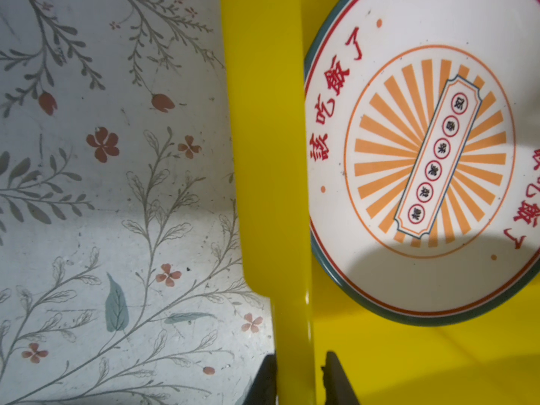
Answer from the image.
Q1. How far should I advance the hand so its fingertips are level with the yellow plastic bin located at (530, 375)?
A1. about 0.7 inches

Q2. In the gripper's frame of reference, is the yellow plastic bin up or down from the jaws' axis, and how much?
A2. down 1.3 inches

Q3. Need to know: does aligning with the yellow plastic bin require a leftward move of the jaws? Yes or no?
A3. no

